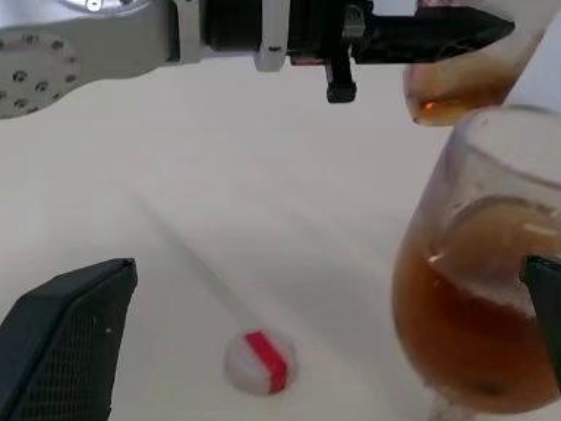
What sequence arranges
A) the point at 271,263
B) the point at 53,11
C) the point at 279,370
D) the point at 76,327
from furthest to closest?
the point at 271,263
the point at 279,370
the point at 53,11
the point at 76,327

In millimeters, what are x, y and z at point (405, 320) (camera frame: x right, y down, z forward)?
(44, 39, 204)

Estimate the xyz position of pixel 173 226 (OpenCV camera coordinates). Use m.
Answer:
(-0.078, 0.012, 0.423)

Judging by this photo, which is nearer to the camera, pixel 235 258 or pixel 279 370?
pixel 279 370

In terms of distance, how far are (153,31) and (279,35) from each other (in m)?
0.052

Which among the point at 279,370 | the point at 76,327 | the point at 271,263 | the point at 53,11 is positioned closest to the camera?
the point at 76,327

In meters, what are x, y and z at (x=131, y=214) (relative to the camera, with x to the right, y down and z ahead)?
(-0.112, 0.003, 0.431)

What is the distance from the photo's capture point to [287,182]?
1.637 feet

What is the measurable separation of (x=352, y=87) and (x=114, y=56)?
0.106 m

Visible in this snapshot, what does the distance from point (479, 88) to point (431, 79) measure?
26mm

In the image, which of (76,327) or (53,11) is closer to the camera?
(76,327)

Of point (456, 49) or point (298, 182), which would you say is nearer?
point (456, 49)

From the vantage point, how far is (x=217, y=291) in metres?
0.364

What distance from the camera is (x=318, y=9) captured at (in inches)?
9.68

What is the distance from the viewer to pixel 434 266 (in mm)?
190

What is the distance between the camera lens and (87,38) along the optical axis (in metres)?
0.229

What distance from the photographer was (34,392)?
6.4 cm

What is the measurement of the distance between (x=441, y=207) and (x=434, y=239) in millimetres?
11

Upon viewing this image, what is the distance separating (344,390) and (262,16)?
0.628 feet

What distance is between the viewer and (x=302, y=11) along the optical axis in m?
0.247

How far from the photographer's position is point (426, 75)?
0.953ft

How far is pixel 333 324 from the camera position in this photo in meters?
0.346

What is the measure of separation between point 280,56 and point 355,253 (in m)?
0.196
